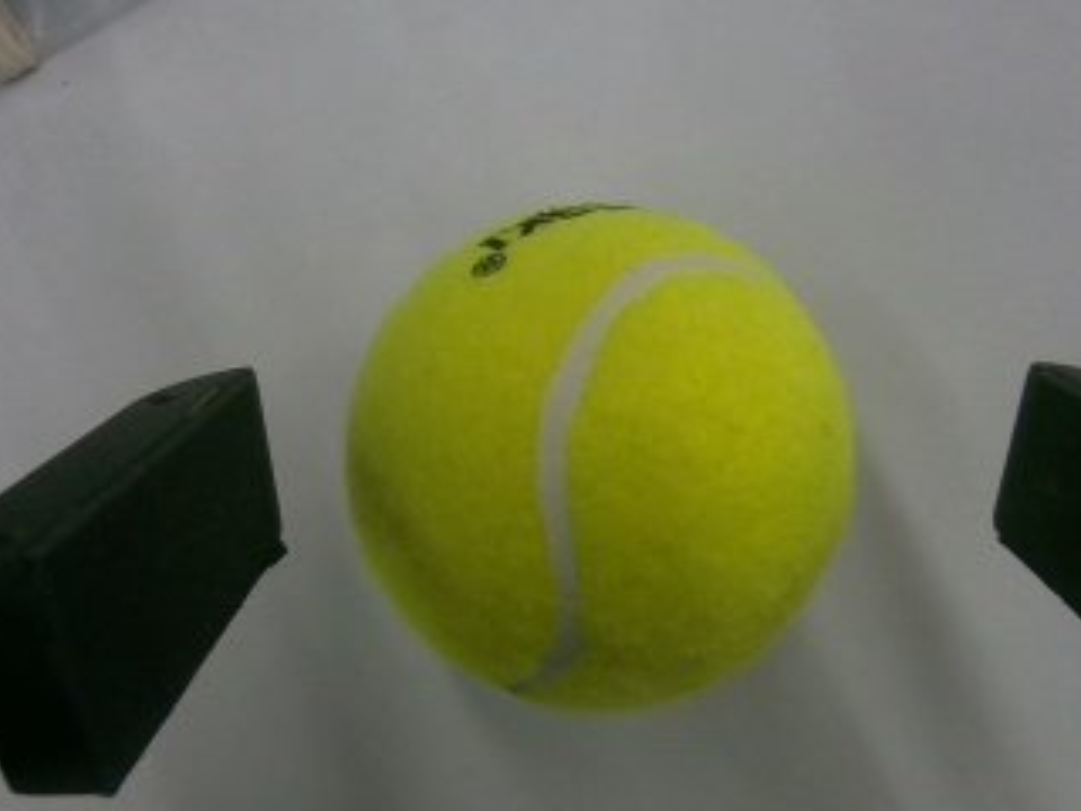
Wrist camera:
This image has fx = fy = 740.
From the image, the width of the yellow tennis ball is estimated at 2.4 in.
